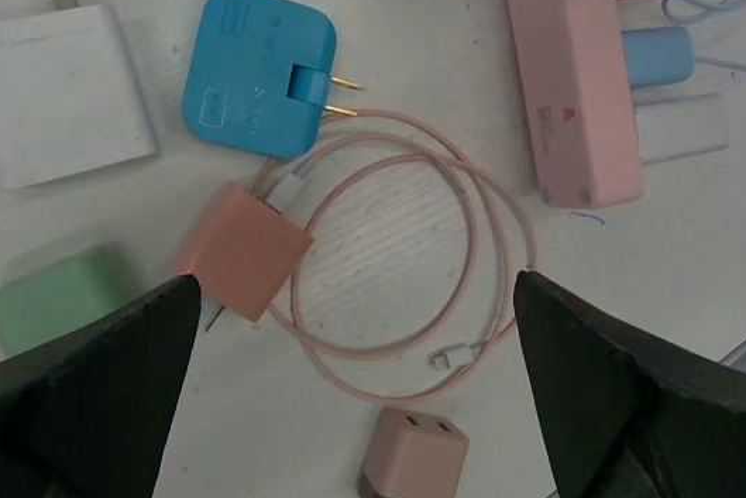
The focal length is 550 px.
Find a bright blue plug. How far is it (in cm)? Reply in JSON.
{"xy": [258, 82], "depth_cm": 22.2}
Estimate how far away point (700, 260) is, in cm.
33.6
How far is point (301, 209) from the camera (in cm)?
25.0
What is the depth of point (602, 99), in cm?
23.7
